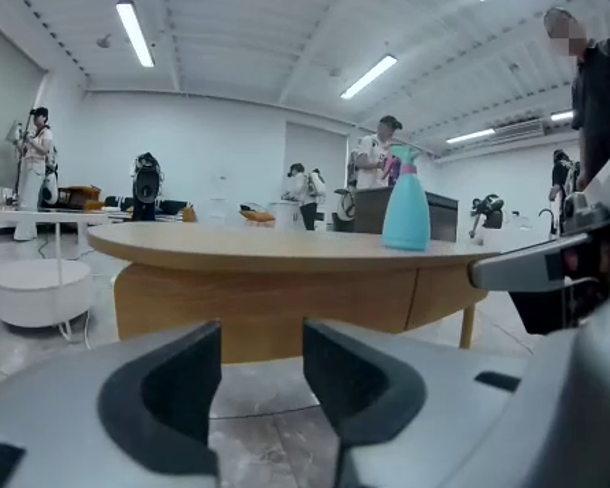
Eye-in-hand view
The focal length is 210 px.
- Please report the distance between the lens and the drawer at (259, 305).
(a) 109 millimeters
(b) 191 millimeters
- (b)
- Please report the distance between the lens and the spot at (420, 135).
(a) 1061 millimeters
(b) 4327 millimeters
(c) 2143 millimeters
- (b)
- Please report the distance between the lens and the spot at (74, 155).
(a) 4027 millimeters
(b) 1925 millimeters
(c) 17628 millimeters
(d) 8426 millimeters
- (b)
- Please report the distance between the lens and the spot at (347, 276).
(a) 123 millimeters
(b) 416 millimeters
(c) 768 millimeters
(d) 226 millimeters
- (d)
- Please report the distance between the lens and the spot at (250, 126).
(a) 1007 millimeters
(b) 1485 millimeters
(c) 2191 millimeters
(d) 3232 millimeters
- (d)
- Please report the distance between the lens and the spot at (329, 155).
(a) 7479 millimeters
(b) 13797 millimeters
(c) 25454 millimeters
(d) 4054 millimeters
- (d)
